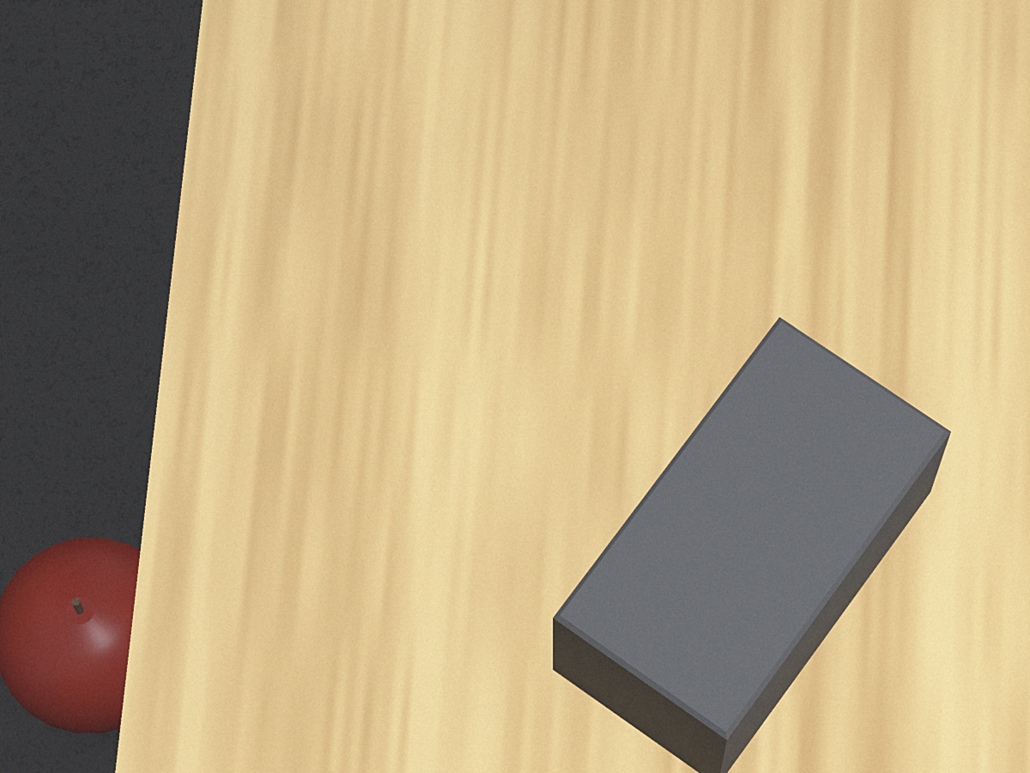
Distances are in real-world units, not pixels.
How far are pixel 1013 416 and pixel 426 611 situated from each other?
106mm

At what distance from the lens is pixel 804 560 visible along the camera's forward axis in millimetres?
549

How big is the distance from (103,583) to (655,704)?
56.4 cm

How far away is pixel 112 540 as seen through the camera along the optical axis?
1.115m

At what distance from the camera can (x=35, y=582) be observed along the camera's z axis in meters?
1.097

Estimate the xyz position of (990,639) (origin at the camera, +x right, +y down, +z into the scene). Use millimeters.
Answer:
(80, 42, 579)

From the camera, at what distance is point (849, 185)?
607mm

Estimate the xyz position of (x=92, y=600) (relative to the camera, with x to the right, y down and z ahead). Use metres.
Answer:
(-0.134, 0.068, 1.090)

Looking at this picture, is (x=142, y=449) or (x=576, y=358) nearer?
(x=576, y=358)

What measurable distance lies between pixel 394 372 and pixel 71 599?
1.685ft

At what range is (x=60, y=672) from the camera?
108.8cm

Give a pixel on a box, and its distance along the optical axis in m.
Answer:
[747,550], 0.550 m

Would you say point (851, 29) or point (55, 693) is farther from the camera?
point (55, 693)

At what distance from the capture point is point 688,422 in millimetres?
592

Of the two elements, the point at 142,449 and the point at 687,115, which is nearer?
the point at 687,115

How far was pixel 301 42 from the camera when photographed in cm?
61.7

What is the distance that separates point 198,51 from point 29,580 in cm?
50.7

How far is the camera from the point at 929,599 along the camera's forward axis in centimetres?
58.1
